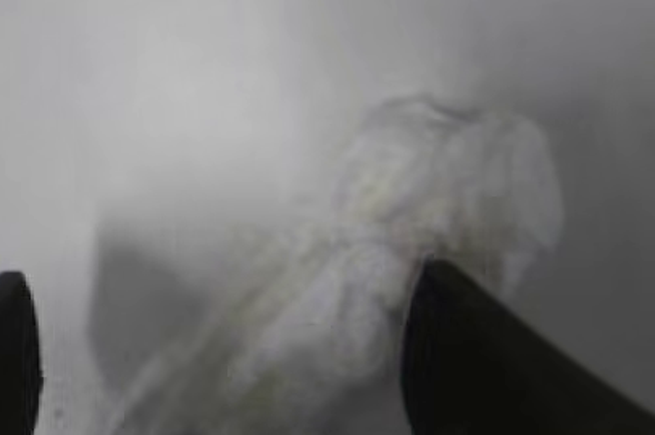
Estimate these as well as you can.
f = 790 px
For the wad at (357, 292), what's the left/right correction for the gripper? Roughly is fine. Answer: right by 0.02 meters
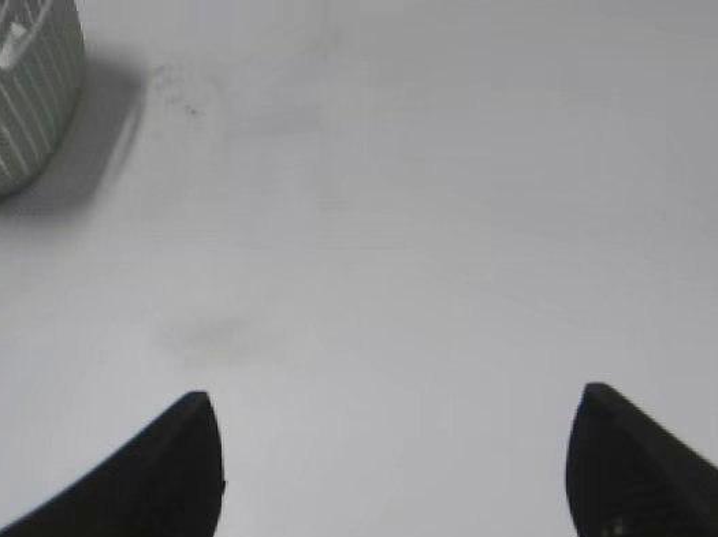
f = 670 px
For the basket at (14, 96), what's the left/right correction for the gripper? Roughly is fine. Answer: left by 0.21 meters
